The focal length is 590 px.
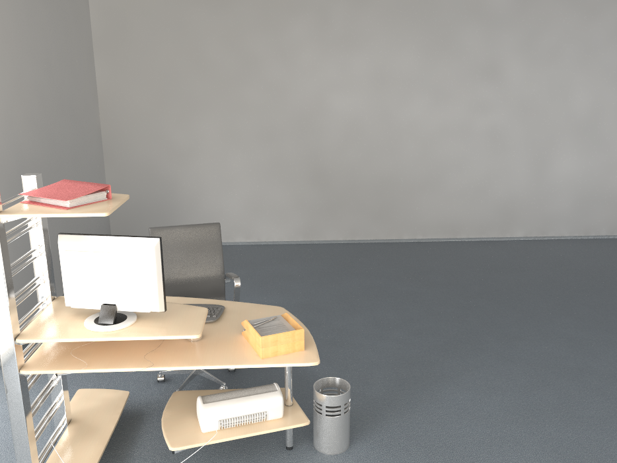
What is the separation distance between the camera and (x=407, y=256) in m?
6.82

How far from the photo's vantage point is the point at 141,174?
278 inches

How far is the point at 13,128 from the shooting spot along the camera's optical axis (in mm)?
4618

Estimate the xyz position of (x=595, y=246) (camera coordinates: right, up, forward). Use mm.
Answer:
(3527, -187, 7178)

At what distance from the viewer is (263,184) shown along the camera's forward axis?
716 centimetres

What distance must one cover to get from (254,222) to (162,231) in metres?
3.30

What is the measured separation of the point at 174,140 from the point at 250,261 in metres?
1.72

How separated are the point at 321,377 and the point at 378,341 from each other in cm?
73

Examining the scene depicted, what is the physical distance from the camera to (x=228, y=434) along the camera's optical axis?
298cm

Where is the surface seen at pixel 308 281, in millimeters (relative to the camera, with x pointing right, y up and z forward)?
(-3, -515, 6001)

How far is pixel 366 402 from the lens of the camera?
3784 millimetres

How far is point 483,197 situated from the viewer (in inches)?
289

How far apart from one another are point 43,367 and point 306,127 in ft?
15.8

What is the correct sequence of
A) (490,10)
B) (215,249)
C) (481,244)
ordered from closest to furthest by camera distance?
(215,249) < (490,10) < (481,244)

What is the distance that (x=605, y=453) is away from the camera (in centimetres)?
326

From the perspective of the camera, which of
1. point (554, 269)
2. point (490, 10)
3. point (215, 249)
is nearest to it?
point (215, 249)

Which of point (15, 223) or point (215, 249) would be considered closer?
point (215, 249)

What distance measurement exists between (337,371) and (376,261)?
8.52ft

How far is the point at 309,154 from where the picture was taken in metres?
7.10

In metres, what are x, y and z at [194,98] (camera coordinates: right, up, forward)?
(-1.33, 1.55, 6.86)

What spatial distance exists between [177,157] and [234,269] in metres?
1.64

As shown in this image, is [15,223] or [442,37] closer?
[15,223]
